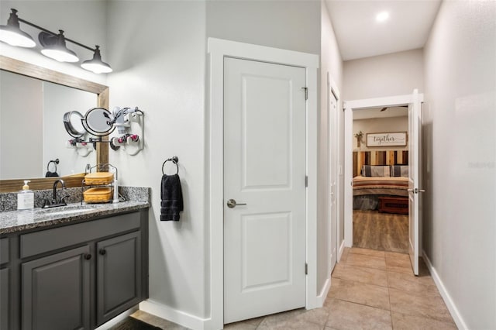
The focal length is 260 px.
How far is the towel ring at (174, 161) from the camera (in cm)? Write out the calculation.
Opposite edges: (176, 156), (176, 173)
Real size ~ 13.6 cm
Size in the image = 173 - 156 = 17 px
Depth = focal length * real size / size in the image = 260 * 13.6 / 17 = 208.0 cm
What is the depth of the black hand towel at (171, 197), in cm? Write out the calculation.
Opposite edges: (172, 174), (171, 221)
Real size ~ 34.7 cm
Size in the image = sqrt((172 - 171)**2 + (221 - 174)**2) = 47 px
Depth = focal length * real size / size in the image = 260 * 34.7 / 47 = 192.0 cm
